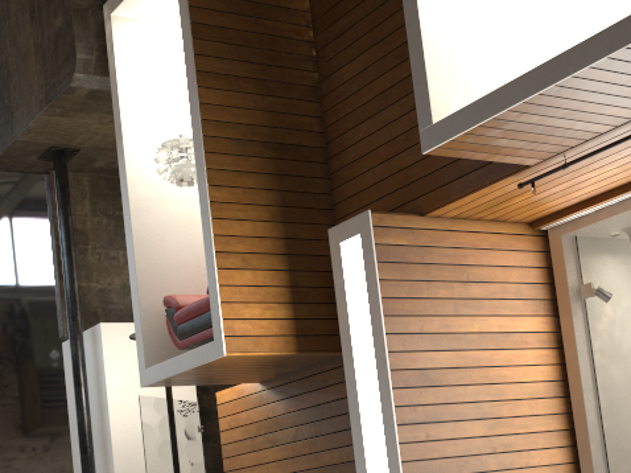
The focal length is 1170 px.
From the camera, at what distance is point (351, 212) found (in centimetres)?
974

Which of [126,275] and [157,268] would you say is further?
[126,275]

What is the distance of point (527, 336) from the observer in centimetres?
919

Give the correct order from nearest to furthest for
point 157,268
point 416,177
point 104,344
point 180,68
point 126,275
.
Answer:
point 416,177 → point 157,268 → point 180,68 → point 104,344 → point 126,275

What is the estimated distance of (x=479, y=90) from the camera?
25.0 ft

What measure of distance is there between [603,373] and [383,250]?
218 cm

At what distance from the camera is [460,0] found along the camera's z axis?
7.72 metres

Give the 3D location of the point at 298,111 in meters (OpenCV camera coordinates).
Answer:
(-0.13, -1.03, 10.06)

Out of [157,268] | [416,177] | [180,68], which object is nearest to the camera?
[416,177]

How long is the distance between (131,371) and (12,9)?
3839 mm

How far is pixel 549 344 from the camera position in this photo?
929cm

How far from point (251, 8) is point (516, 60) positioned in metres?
2.96

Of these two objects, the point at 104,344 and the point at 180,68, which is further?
the point at 104,344

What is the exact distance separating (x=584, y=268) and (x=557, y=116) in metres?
2.78

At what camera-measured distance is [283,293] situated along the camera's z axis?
31.2 ft

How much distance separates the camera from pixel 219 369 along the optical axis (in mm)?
9781

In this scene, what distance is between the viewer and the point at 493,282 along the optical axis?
915 centimetres

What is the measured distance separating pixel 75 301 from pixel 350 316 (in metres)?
4.63

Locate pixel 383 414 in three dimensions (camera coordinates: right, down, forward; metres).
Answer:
(0.49, 1.28, 8.41)

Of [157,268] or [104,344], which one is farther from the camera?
[104,344]

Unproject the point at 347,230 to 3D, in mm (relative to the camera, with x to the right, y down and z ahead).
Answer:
(245, -42, 8895)

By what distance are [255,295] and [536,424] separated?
2448mm

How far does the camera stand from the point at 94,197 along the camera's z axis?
44.9 ft
